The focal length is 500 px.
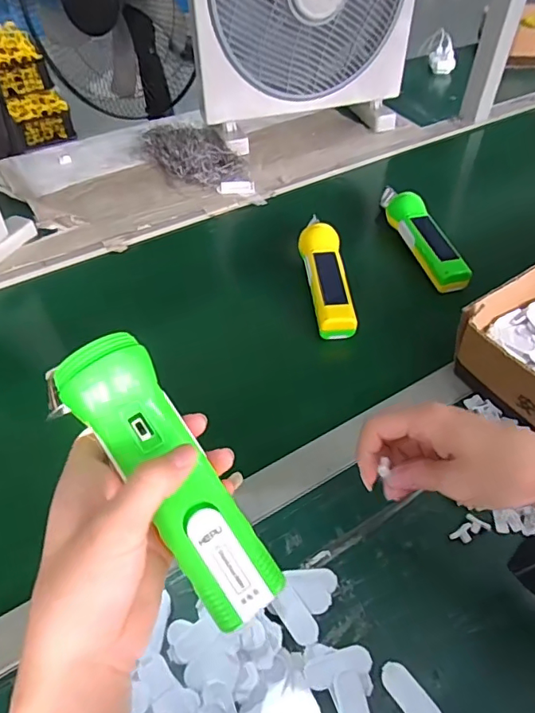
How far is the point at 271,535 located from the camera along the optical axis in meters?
0.425

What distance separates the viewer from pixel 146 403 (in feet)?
0.894

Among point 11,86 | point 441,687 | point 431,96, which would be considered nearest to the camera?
point 441,687

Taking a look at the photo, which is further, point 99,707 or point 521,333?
point 521,333

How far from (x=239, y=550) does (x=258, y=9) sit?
2.610 ft

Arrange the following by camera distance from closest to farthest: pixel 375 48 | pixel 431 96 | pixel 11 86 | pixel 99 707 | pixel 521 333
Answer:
1. pixel 99 707
2. pixel 521 333
3. pixel 375 48
4. pixel 431 96
5. pixel 11 86

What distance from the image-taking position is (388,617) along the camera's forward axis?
1.274 ft

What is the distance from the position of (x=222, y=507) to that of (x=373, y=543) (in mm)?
206

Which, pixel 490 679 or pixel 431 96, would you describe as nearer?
pixel 490 679

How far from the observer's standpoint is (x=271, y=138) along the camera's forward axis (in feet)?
2.964

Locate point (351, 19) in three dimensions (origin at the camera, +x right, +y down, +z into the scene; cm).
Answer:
(13.4, -53.9, 80.5)

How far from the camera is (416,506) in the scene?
0.437 metres

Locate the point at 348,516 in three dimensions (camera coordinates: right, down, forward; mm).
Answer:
(70, 139, 437)

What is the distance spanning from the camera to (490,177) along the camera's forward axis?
1068 millimetres

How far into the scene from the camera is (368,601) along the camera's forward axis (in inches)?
15.53

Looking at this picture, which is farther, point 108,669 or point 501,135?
point 501,135

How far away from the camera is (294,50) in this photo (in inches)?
31.83

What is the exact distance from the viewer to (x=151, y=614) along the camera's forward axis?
251 mm

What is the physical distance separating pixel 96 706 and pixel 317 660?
0.195 metres

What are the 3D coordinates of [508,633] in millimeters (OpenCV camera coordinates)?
(185, 213, 387)

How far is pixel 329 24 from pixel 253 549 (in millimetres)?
824

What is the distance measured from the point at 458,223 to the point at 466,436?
91.2 cm

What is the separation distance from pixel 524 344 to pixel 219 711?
0.429m
